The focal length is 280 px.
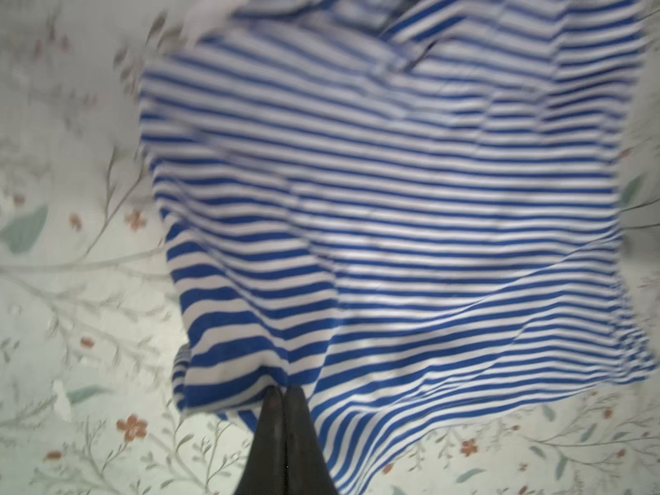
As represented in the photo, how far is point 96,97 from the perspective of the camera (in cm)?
13.5

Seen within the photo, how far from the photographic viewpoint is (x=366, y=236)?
0.633ft

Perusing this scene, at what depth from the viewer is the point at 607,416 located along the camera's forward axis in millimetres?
314

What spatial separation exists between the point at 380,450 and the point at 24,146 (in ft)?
1.015

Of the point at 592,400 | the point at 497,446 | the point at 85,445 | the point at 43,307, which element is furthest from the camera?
the point at 592,400

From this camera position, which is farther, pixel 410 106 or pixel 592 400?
pixel 592 400

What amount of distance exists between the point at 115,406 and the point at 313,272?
15.6cm

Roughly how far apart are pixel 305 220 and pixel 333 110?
65 millimetres

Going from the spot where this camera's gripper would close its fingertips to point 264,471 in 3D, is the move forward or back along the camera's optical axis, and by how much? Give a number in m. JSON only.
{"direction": "back", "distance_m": 0.037}

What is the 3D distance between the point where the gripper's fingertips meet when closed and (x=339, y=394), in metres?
0.122

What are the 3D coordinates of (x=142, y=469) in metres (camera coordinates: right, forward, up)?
(-0.132, 0.179, -0.147)

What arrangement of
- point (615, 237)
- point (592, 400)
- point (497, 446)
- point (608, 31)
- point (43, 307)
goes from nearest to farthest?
1. point (43, 307)
2. point (608, 31)
3. point (615, 237)
4. point (497, 446)
5. point (592, 400)

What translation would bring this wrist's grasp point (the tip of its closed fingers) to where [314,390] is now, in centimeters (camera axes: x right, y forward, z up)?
(0.3, 10.2, -4.4)

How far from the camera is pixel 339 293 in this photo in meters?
0.194

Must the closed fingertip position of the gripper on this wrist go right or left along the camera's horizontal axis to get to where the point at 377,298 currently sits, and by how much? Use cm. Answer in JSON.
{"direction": "right", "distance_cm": 4.7}

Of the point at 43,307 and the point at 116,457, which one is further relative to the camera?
the point at 116,457

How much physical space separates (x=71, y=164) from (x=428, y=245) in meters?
0.229

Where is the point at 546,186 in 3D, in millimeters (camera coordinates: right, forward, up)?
(152, 225, 41)

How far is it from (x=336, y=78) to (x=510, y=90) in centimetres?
12.1

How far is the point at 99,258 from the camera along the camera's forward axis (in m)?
0.149

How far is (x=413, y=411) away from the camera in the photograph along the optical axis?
23.4 centimetres

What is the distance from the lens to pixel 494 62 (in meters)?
0.193

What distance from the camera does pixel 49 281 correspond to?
14.2cm

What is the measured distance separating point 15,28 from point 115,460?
0.824 feet

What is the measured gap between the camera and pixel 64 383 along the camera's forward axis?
15.3 cm

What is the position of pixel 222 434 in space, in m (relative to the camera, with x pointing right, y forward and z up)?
(-0.079, 0.193, -0.128)

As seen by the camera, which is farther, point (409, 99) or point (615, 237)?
point (615, 237)
